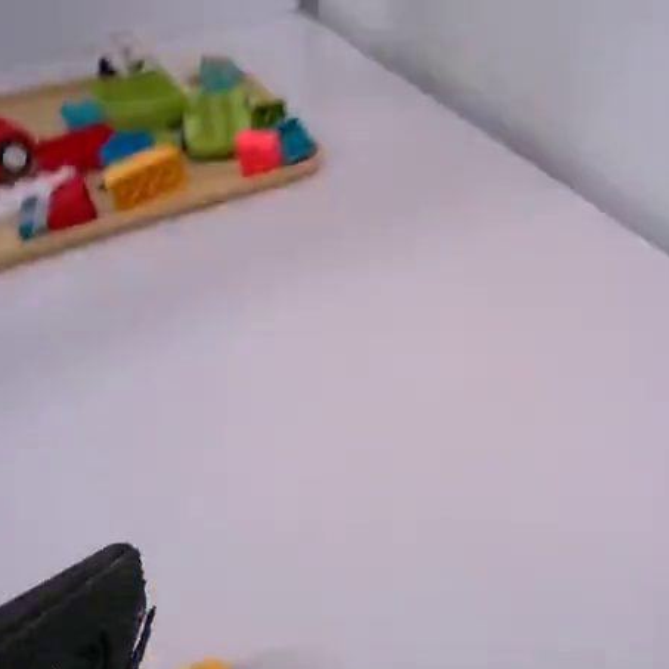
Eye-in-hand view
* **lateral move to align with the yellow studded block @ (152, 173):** Left: 208mm
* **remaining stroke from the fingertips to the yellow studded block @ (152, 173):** 394mm
